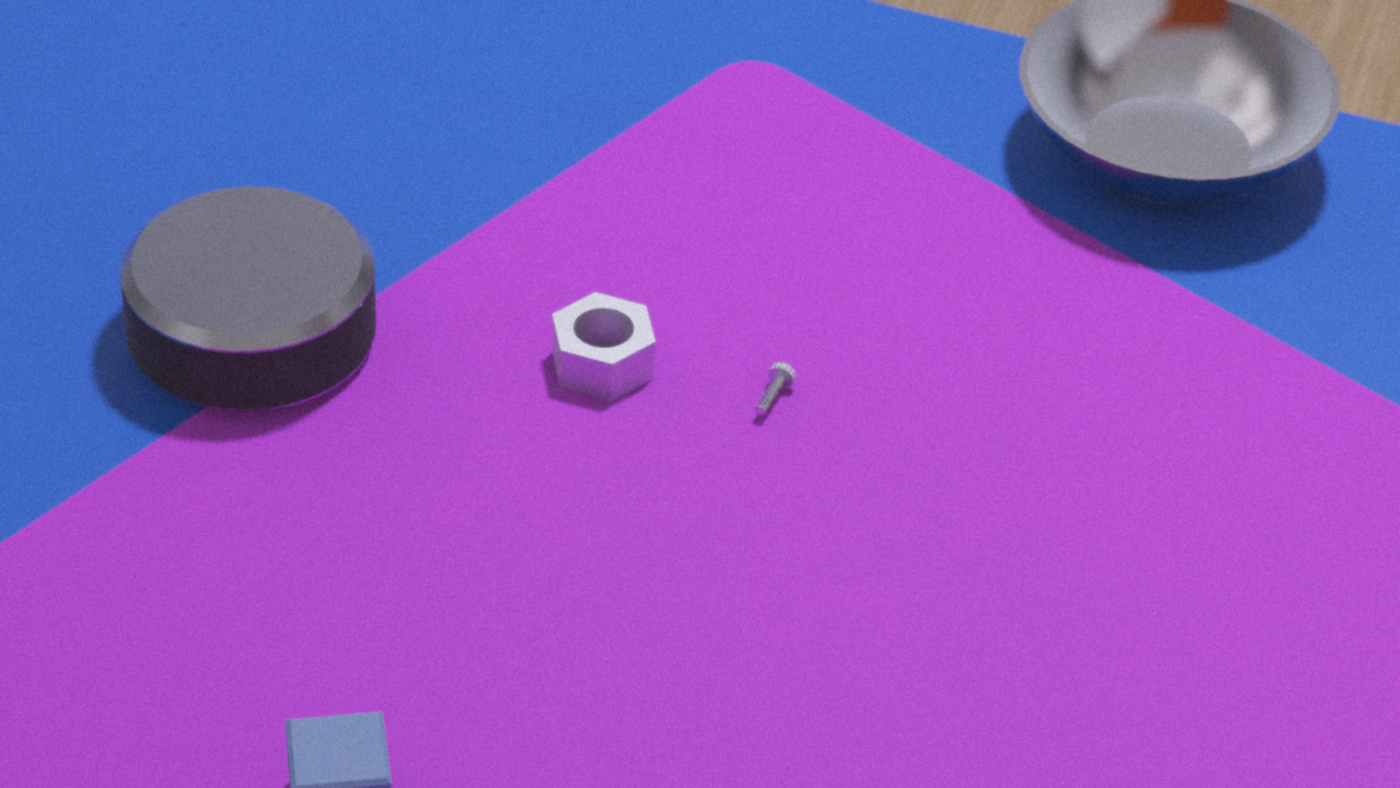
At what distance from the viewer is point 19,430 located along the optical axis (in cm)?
114.9

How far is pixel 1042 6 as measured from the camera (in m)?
2.622

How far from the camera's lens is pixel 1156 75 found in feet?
4.283

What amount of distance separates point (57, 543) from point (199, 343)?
81 mm

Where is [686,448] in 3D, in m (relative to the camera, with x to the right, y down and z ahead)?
(-0.004, 0.018, 1.154)

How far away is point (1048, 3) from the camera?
2.625m

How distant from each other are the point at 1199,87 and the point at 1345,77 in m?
1.305

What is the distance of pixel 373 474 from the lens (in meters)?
1.139

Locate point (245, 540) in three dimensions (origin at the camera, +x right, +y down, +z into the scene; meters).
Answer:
(-0.146, 0.047, 1.114)

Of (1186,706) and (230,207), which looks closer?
(1186,706)

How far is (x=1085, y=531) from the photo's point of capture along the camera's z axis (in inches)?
44.58

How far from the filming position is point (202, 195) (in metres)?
1.188

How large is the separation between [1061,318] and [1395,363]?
0.116 metres

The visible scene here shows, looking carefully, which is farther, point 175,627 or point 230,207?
point 230,207

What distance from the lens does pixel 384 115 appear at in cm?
128.3

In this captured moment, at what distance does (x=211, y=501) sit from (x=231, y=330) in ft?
0.186
